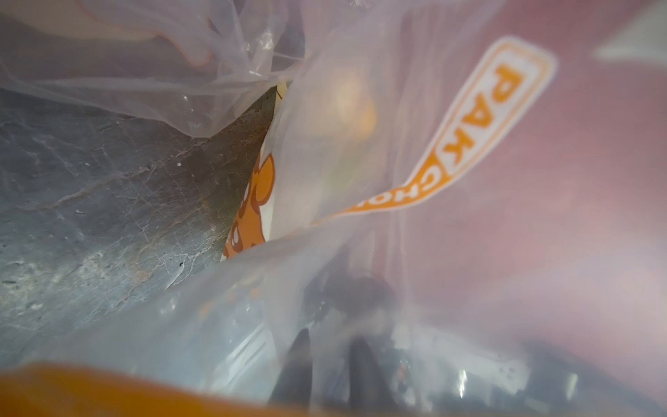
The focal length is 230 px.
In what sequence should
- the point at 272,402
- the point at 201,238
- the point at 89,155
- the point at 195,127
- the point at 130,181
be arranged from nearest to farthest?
the point at 272,402
the point at 89,155
the point at 130,181
the point at 195,127
the point at 201,238

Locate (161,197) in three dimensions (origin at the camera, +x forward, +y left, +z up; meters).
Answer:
(0.182, 0.132, 0.007)

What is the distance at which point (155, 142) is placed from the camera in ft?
0.559

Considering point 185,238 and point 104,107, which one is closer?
point 104,107

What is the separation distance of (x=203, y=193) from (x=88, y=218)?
7.6 cm

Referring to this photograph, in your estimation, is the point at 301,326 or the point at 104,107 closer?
the point at 301,326

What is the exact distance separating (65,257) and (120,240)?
0.089 ft

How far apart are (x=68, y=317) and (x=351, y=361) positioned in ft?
0.628

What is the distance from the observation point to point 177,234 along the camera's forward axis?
0.200 metres

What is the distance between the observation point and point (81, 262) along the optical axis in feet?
0.493

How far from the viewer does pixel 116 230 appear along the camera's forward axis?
163 mm

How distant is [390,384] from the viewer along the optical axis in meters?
0.109

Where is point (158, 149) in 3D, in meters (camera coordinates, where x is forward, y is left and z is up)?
(0.174, 0.128, 0.040)

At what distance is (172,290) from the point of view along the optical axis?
20.2 cm

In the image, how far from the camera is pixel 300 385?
2.64 inches

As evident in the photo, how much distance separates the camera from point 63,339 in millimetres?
151

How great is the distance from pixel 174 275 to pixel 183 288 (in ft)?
0.048

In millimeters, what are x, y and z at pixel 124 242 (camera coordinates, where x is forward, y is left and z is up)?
(168, 149, -24)

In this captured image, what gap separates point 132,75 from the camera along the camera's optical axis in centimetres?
15.1

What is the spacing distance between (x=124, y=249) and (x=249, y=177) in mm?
119

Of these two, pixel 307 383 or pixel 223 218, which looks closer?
pixel 307 383

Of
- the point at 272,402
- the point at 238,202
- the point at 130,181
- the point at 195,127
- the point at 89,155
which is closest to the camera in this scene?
the point at 272,402

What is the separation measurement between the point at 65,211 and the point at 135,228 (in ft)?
0.125

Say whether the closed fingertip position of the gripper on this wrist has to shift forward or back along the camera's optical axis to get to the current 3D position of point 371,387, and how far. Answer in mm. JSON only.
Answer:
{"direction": "back", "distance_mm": 29}

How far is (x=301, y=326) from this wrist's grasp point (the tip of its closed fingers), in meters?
0.025

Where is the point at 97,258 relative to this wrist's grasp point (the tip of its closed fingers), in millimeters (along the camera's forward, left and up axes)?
(62, 157, 18)
